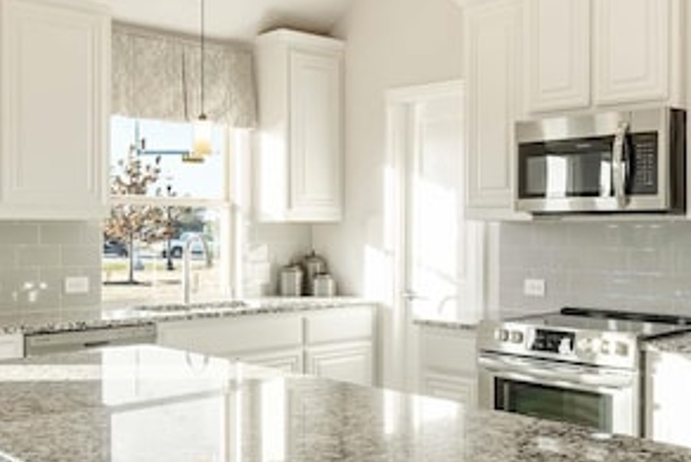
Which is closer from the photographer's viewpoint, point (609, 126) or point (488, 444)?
point (488, 444)

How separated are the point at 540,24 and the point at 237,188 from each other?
2.35 metres

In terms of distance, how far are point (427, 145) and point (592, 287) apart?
1.43 meters

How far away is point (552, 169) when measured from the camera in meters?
4.05

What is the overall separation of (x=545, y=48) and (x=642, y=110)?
0.63 m

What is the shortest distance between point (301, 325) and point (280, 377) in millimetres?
2534

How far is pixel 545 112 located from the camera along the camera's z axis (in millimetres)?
4161

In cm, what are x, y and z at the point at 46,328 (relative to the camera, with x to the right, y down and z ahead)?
(-124, 41, 429)

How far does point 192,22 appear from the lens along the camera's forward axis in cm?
554

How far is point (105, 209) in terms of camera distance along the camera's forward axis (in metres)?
4.93

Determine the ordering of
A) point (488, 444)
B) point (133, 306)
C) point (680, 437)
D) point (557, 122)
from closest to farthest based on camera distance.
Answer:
point (488, 444), point (680, 437), point (557, 122), point (133, 306)

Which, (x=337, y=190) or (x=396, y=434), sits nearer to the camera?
(x=396, y=434)

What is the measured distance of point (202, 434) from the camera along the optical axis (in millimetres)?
2002

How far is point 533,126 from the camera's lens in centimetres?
412

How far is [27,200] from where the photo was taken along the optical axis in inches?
183

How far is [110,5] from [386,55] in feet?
5.03

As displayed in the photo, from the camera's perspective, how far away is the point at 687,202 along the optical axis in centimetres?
371

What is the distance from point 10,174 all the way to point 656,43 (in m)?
2.86

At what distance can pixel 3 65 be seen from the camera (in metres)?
4.56

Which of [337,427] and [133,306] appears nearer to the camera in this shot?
[337,427]

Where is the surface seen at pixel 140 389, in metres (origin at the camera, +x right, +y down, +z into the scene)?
(-0.51, 0.40, 2.54)

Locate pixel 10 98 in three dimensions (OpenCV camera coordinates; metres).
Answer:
(-1.46, -0.58, 4.57)

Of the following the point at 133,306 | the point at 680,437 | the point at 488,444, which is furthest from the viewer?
the point at 133,306
